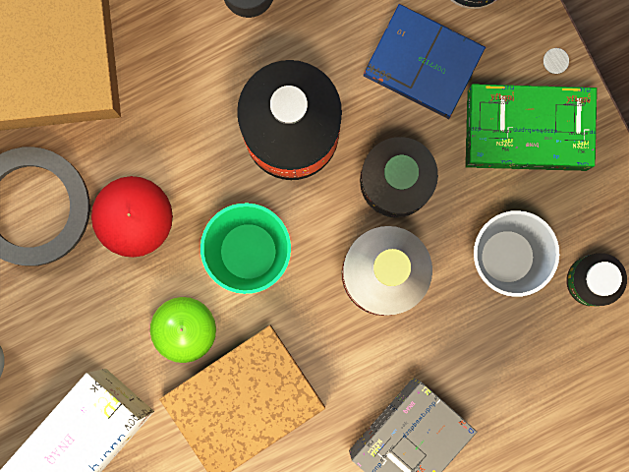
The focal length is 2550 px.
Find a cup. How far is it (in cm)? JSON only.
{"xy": [245, 248], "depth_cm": 236.3}
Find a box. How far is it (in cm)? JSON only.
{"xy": [424, 61], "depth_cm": 234.5}
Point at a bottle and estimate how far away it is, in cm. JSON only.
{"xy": [290, 119], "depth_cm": 206.0}
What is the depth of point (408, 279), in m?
2.134
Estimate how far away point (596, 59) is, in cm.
317.3
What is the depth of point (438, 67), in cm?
234.5
